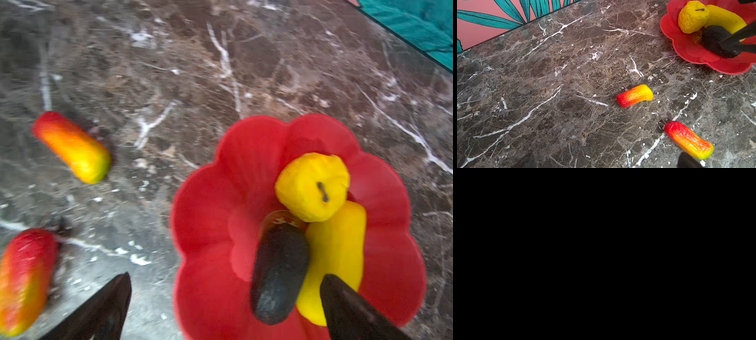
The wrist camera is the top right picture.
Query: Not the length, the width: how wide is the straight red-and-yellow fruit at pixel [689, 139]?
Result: Looks like 4cm.
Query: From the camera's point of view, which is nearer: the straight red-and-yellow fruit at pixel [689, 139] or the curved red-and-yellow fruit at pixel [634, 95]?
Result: The straight red-and-yellow fruit, I think.
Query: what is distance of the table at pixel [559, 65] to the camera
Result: That's 41cm.
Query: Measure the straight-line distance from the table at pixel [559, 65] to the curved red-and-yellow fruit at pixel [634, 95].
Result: Around 23cm.
